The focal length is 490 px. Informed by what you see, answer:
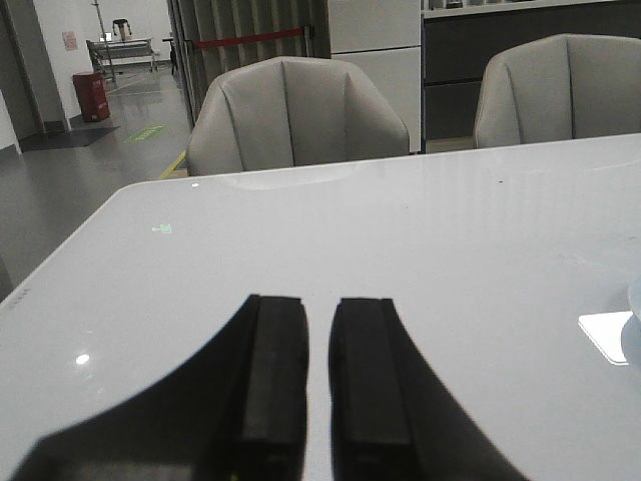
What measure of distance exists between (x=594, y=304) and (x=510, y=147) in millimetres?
536

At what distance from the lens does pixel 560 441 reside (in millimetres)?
304

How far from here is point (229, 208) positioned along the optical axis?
2.443 ft

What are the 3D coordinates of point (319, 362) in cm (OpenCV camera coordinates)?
(-0.1, 11.4, 39.1)

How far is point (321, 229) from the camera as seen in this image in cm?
63.8

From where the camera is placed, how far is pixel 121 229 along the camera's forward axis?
0.699 metres

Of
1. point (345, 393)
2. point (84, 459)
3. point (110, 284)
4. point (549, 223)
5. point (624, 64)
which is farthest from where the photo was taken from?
point (624, 64)

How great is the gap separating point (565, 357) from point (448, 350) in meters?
0.085

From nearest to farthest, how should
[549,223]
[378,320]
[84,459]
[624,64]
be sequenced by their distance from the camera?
[84,459], [378,320], [549,223], [624,64]

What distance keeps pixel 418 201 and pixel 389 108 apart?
464 millimetres

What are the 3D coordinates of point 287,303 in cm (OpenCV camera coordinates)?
(-0.7, 1.9, 10.9)

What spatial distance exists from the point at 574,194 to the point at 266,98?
0.717 meters

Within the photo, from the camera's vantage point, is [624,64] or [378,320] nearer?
[378,320]

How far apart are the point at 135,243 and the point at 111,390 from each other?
11.77 inches

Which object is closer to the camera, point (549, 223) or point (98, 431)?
point (98, 431)

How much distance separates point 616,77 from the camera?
3.401ft

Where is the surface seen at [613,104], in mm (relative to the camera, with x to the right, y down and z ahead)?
(613, -238, 1040)

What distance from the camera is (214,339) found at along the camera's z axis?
3.67 inches

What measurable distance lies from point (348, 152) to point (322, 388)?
83.4 cm

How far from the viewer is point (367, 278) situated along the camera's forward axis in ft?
1.676

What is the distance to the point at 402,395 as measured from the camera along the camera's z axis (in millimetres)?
80

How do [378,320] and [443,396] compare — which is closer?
[443,396]

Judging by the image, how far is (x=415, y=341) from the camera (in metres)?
0.406
